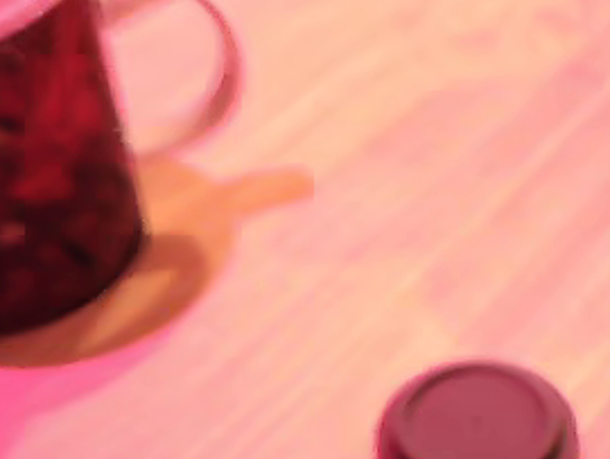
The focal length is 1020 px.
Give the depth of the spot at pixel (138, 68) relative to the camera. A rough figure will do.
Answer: 35 centimeters
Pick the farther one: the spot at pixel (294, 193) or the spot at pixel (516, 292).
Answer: The spot at pixel (294, 193)
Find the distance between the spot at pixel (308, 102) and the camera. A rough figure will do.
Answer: 33 centimeters
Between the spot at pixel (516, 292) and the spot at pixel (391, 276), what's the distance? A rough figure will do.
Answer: 3 centimeters
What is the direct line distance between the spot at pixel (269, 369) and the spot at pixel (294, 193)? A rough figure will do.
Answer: 7 centimeters
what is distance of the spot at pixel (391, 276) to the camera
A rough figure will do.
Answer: 26 centimeters
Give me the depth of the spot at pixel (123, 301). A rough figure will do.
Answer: 27 centimeters
